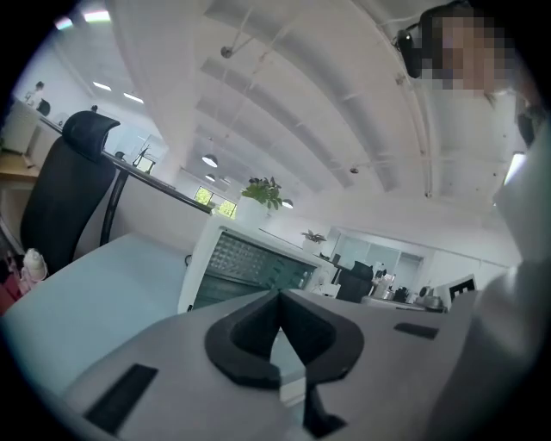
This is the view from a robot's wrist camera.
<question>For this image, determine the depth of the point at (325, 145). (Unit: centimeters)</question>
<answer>293.9 cm</answer>
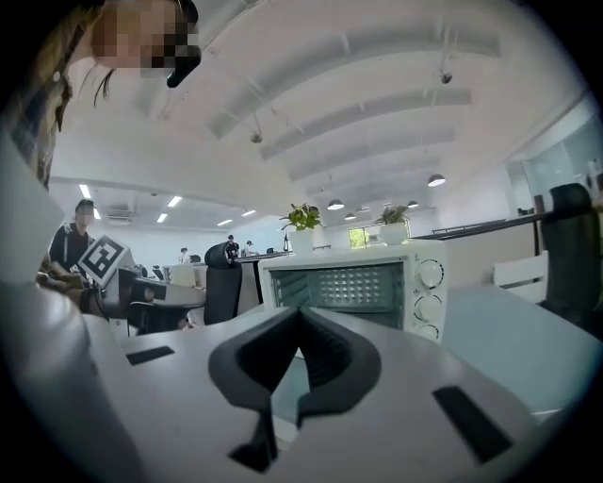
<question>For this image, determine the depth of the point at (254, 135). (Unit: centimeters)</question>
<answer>189.0 cm</answer>
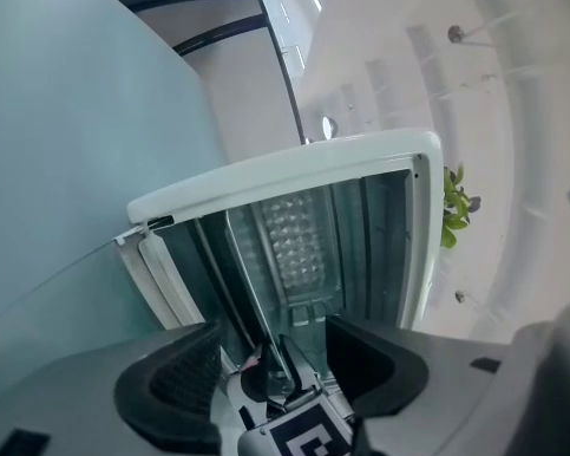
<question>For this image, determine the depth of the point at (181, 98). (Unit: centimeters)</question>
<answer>26.2 cm</answer>
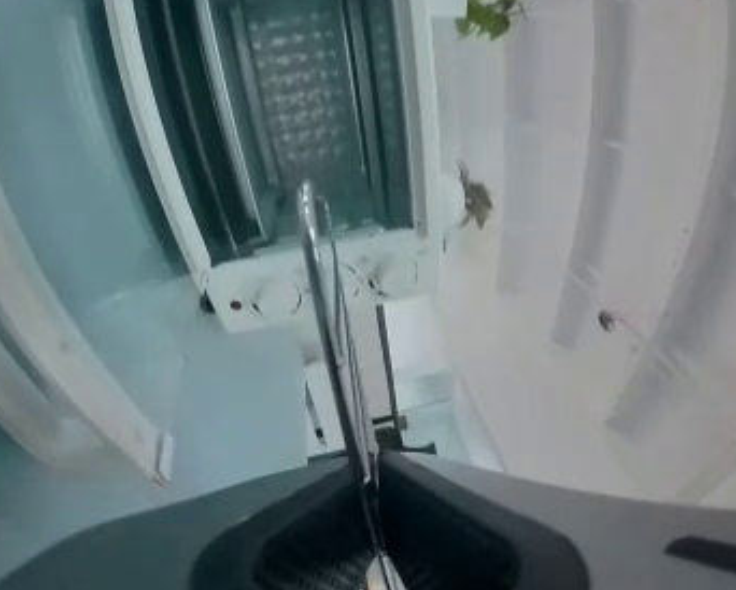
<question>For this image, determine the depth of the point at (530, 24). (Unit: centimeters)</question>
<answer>280.1 cm</answer>
